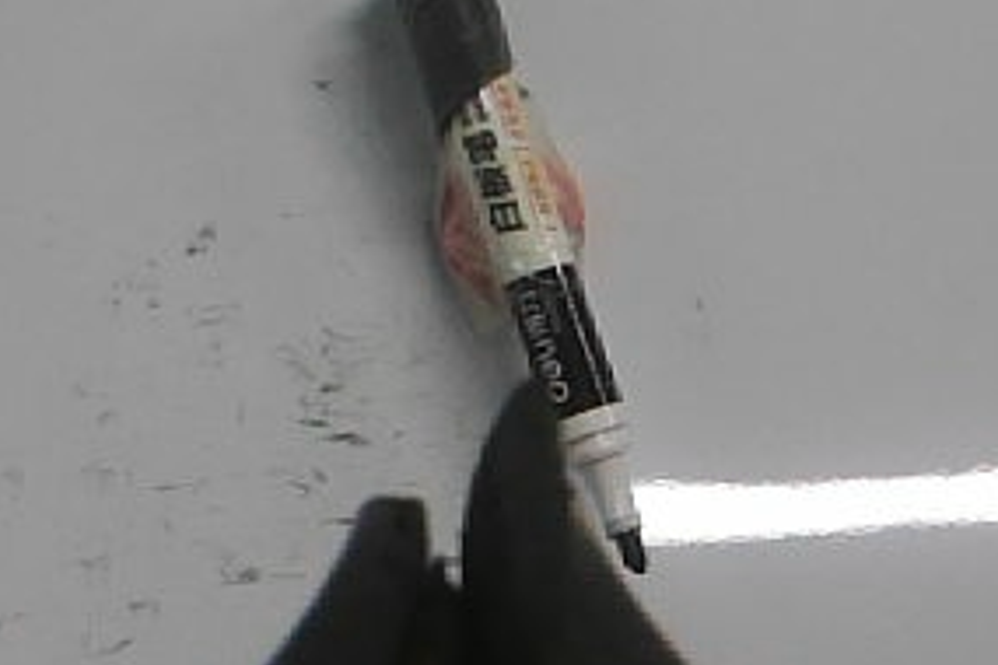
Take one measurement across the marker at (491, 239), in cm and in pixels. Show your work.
Physical span ≈ 2.8 cm
Edge pixels: (442, 251), (582, 219)
Apparent span = √((582 − 442)² + (251 − 219)²) = 144 px
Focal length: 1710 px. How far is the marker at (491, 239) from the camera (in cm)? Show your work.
Depth = focal length × physical span / apparent span = 1710 × 2.8 / 144 = 33.2 cm
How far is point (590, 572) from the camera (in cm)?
10.6
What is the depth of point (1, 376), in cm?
34.1
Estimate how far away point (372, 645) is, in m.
0.10
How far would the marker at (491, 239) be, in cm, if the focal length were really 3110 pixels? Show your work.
Depth = focal length × physical span / apparent span = 3110 × 2.8 / 144 = 60.5 cm
